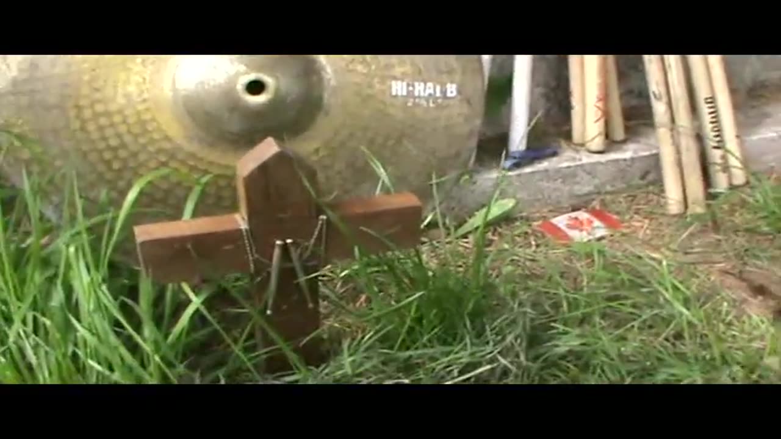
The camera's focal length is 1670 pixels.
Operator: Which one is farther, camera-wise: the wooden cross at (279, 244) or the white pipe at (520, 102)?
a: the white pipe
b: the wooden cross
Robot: a
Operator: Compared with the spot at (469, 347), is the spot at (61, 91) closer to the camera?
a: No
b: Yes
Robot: a
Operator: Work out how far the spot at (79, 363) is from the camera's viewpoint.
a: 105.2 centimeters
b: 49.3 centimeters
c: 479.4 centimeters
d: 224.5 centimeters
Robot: a
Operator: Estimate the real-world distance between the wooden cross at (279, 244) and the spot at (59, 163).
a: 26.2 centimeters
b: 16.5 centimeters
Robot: a
